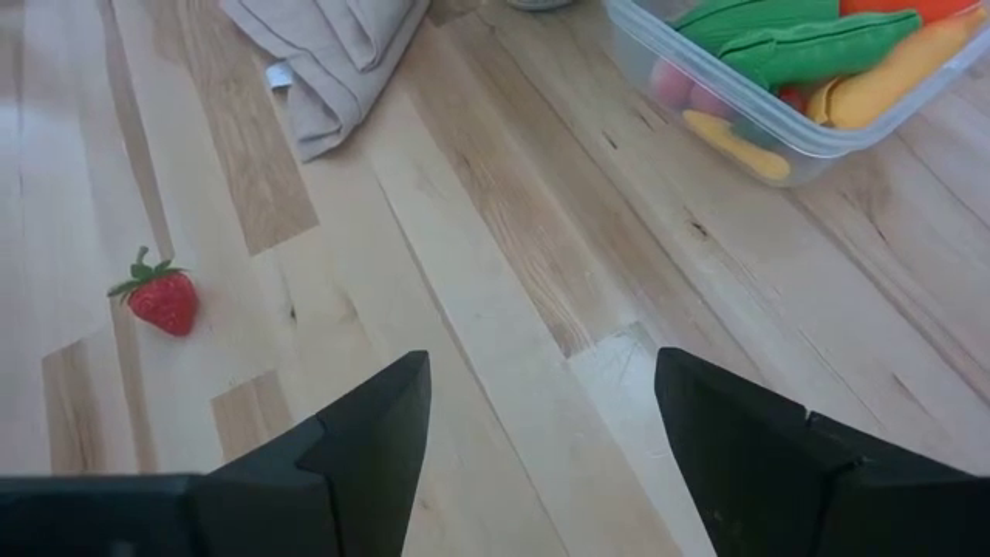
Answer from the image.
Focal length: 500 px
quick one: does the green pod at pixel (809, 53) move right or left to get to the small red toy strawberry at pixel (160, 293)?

left

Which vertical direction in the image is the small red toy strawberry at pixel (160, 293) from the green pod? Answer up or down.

down

